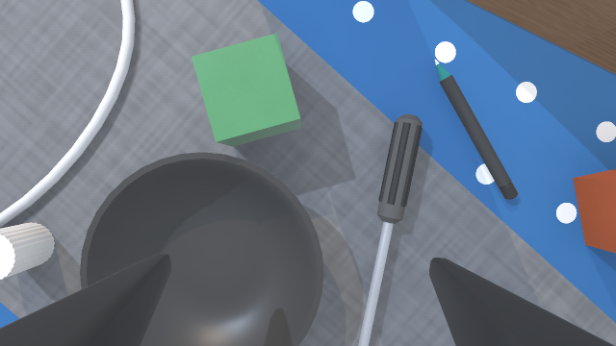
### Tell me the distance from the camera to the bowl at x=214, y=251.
Looks like 0.189 m.

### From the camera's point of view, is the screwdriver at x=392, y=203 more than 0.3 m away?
No.

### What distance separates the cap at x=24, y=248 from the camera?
That's 0.171 m.

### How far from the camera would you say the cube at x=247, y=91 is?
About 0.153 m.

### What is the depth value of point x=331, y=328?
I'd say 0.194 m.

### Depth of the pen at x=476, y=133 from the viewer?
It's about 0.187 m away.

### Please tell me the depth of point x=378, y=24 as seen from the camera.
0.192 m or so.

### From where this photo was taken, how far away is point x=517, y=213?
Point x=517, y=213 sits about 0.196 m away.

